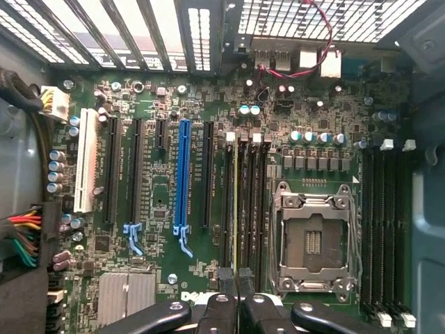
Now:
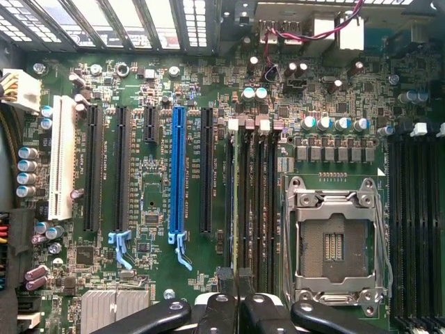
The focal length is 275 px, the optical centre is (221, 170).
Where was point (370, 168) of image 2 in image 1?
[347, 176]
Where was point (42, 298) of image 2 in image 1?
[65, 278]
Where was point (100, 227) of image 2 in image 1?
[116, 220]
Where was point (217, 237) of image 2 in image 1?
[215, 231]
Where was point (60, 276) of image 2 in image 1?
[81, 260]
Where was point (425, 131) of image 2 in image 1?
[391, 146]
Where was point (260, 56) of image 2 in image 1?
[255, 79]
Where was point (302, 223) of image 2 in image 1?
[287, 221]
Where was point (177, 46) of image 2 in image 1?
[185, 69]
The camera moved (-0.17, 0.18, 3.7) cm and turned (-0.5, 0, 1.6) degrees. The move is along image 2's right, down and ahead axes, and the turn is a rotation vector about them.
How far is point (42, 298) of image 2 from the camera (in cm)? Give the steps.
In image 1: (65, 278)
Lens distortion: small
Without the rotation = (65, 278) rotated by (0.5, 0, -1.6) degrees = (69, 280)
Shift in x = 69 − 42 = 27 px
Pixels from centre = 69 − 221 = -152 px
Depth = (focal length × move right − pixels from centre × move ahead) ÷ shift = (275 × (-0.17) − (-152) × 3.7) ÷ 27 = (-46.75 − (-562.4)) ÷ 27 = 515.65 ÷ 27 = 19.1 cm
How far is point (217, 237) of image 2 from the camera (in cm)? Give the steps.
In image 1: (215, 231)
Lens distortion: small
Without the rotation = (215, 231) rotated by (0.5, 0, -1.6) degrees = (217, 229)
Shift in y = 229 − 237 = -8 px, too small to triangulate
Estimated depth ≈ 20.2 cm
